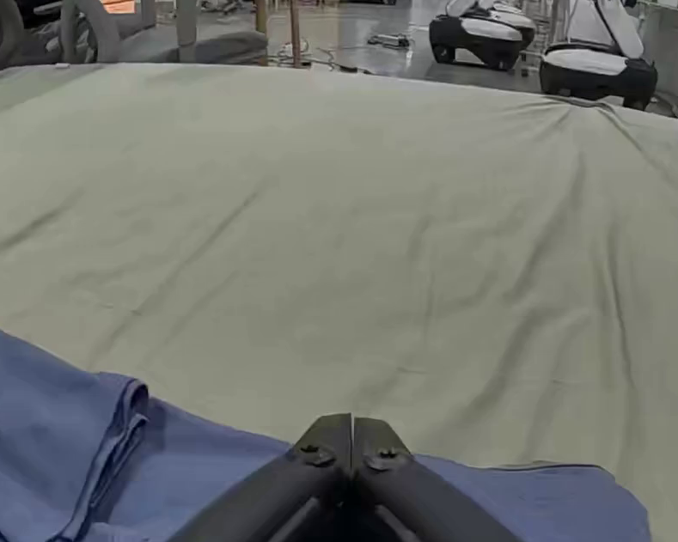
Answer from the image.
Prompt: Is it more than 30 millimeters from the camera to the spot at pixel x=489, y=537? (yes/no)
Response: yes

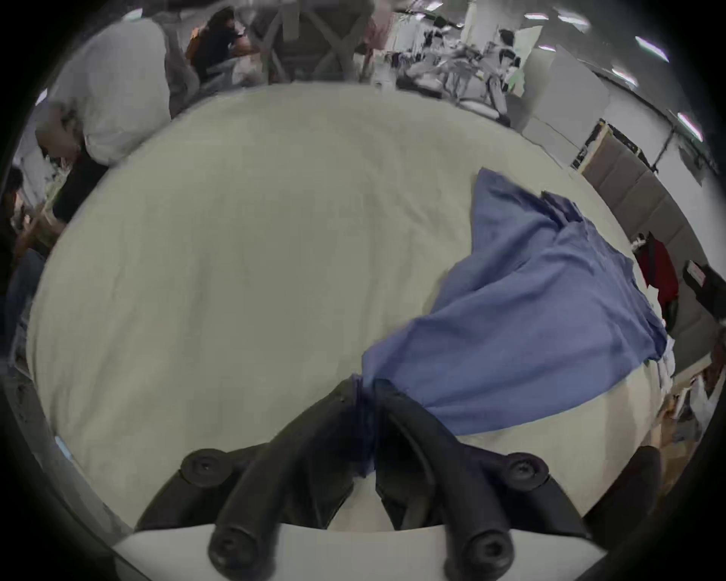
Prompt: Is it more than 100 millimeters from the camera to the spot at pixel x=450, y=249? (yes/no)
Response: yes

